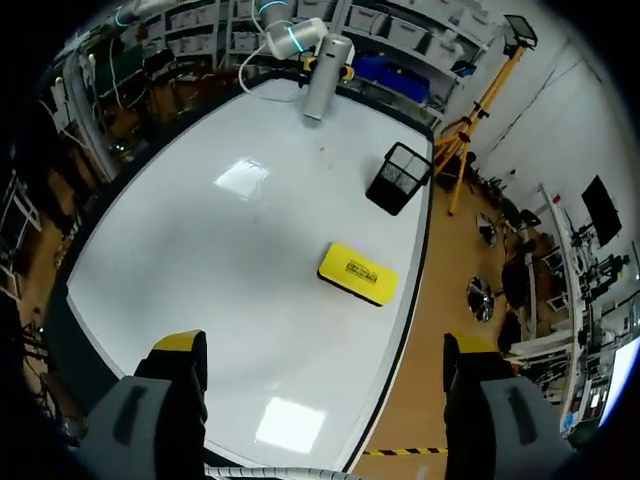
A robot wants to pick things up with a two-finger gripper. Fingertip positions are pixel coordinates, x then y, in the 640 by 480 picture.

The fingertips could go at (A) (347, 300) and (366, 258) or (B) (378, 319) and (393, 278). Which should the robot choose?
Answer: A

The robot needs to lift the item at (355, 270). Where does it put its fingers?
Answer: [[340, 300], [359, 251]]

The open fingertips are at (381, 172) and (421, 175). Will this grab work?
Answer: No

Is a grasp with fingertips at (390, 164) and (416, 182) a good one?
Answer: No

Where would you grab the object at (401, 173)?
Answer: [[382, 158], [424, 187]]

